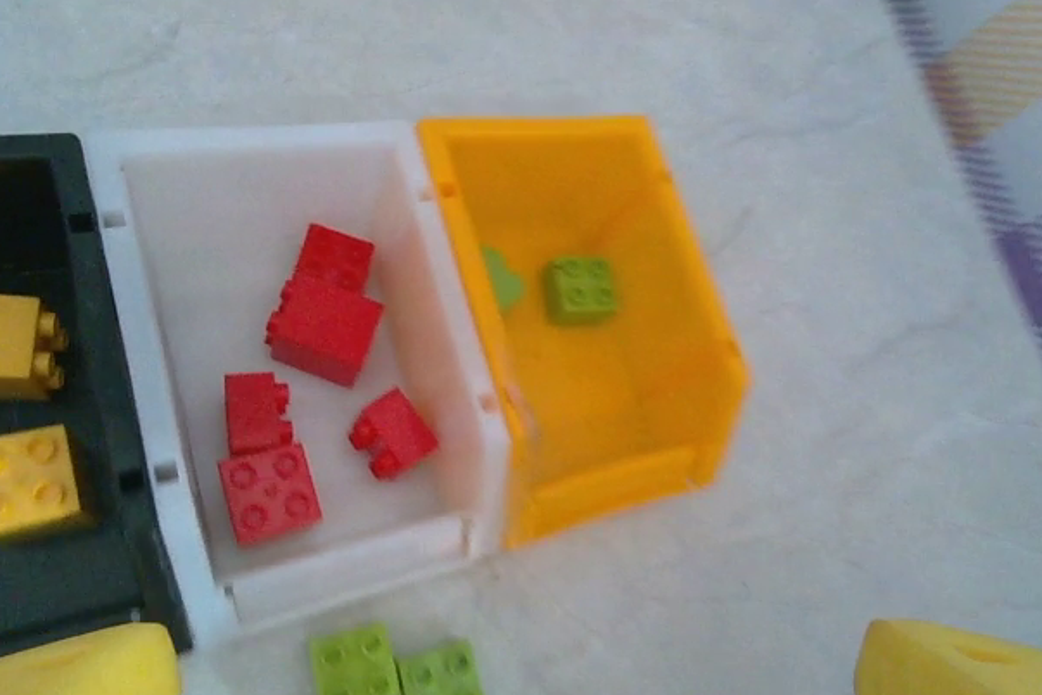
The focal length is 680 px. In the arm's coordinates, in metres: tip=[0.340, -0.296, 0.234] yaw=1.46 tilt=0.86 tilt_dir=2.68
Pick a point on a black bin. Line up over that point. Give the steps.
Black bin: pixel (37, 592)
Going straight down, the gripper lands at: (326, 646)
Gap right in the image ≈ -0.106 m
Gap up in the image ≈ 0.019 m
Image right, in the arm's axes = (cos(yaw), sin(yaw)) = (cos(1.46), sin(1.46)) = (0.111, 0.994)
Image up, in the arm's axes = (-sin(yaw), cos(yaw)) = (-0.994, 0.111)
Move = gap right × image right + gap up × image up = -0.106 × (0.111, 0.994) + 0.019 × (-0.994, 0.111) = (-0.031, -0.103) m
Target = tip + move = (0.340, -0.296) + (-0.031, -0.103) = (0.309, -0.399) m
Distance to move = √((-0.031)² + (-0.103)²) = 0.108 m
Lined up before the move (within 0.02 m)? 0.108 ≥ 0.02, so no
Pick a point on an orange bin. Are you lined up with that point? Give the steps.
Orange bin: pixel (616, 476)
Going straight down, the gripper lands at: (326, 646)
Gap right in the image ≈ 0.118 m
Gap up in the image ≈ 0.071 m
Image right, in the arm's axes = (cos(yaw), sin(yaw)) = (cos(1.46), sin(1.46)) = (0.111, 0.994)
Image up, in the arm's axes = (-sin(yaw), cos(yaw)) = (-0.994, 0.111)
Move = gap right × image right + gap up × image up = 0.118 × (0.111, 0.994) + 0.071 × (-0.994, 0.111) = (-0.057, 0.125) m
Target = tip + move = (0.340, -0.296) + (-0.057, 0.125) = (0.283, -0.171) m
Distance to move = √((-0.057)² + 0.125²) = 0.137 m
Lined up (within 0.02 m)? 0.137 ≥ 0.02, so no
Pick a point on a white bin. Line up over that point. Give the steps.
White bin: pixel (199, 194)
Going straight down, the gripper lands at: (326, 646)
Gap right in the image ≈ -0.067 m
Gap up in the image ≈ 0.167 m
Image right, in the arm's axes = (cos(yaw), sin(yaw)) = (cos(1.46), sin(1.46)) = (0.111, 0.994)
Image up, in the arm's axes = (-sin(yaw), cos(yaw)) = (-0.994, 0.111)
Move = gap right × image right + gap up × image up = -0.067 × (0.111, 0.994) + 0.167 × (-0.994, 0.111) = (-0.173, -0.048) m
Target = tip + move = (0.340, -0.296) + (-0.173, -0.048) = (0.167, -0.344) m
Distance to move = √((-0.173)² + (-0.048)²) = 0.180 m
Lined up before the move (within 0.02 m)? 0.180 ≥ 0.02, so no
